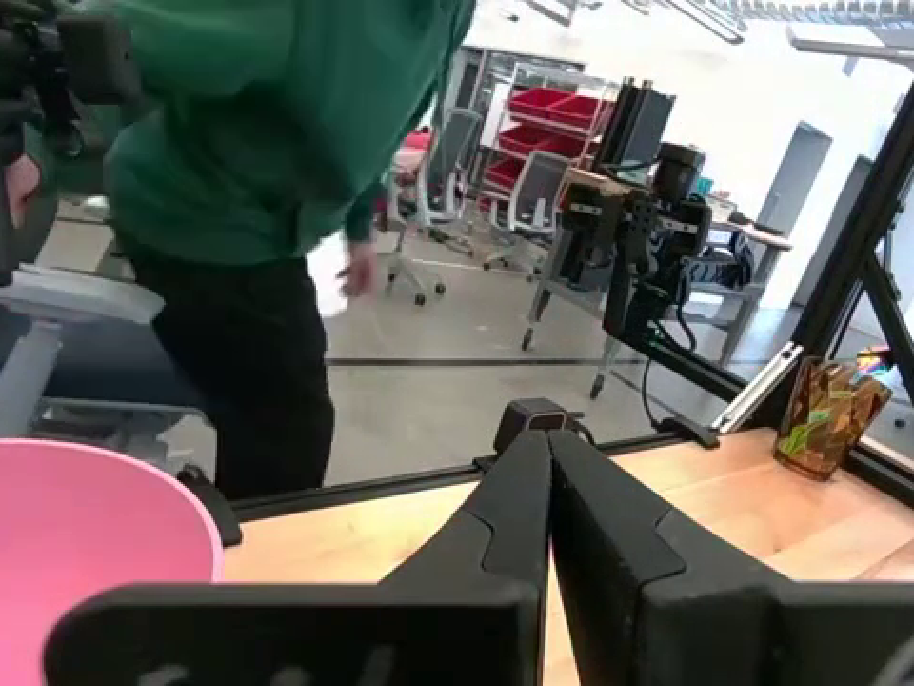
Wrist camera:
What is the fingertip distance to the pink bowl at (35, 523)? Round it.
Around 24cm
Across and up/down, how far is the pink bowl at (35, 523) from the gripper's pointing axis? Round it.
Left by 19cm / down by 10cm
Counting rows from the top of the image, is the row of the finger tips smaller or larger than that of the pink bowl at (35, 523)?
Smaller
